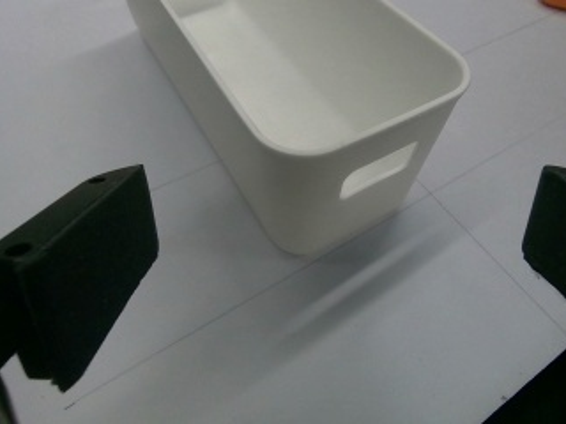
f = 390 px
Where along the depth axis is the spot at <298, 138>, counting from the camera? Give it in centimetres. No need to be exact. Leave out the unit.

26

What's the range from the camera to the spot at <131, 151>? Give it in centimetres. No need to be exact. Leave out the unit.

26

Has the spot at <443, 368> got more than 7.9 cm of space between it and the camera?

yes

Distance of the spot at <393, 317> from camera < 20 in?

yes

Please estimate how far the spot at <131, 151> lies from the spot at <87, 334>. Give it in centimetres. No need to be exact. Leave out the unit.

21

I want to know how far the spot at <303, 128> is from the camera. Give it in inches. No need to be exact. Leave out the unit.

10

